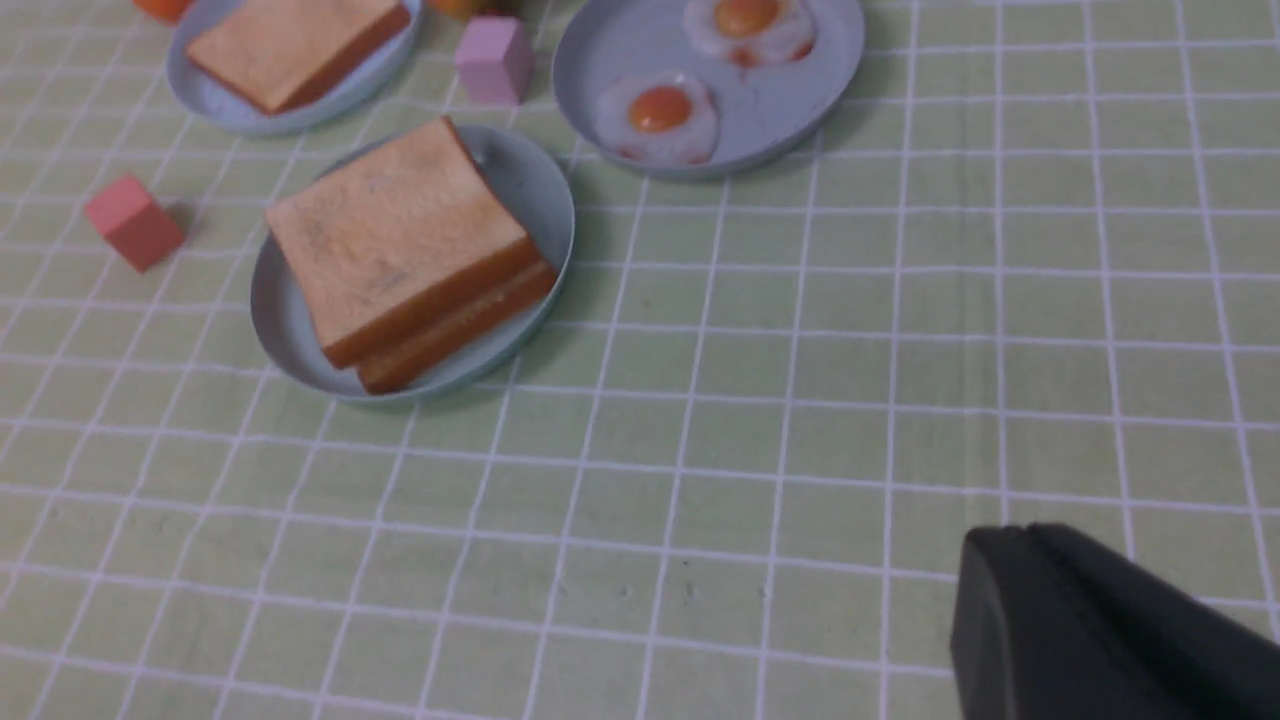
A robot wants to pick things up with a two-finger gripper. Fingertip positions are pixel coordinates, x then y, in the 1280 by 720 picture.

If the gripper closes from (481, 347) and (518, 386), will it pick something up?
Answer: Yes

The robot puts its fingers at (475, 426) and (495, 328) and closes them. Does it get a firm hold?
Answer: No

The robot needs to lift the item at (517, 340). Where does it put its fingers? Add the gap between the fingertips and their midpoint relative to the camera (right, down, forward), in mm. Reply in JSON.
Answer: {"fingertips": [[474, 359], [497, 395]], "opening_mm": 28, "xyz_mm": [-90, 0, 470]}

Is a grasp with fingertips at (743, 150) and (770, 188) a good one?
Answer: Yes

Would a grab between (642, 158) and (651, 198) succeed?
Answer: No

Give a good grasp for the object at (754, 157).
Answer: [[720, 152], [743, 200]]

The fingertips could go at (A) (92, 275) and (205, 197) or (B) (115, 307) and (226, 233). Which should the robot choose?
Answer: A

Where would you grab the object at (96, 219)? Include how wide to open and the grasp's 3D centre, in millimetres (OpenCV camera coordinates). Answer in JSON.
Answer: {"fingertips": [[105, 260], [184, 203]], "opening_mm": 58, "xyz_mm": [-320, -91, 569]}

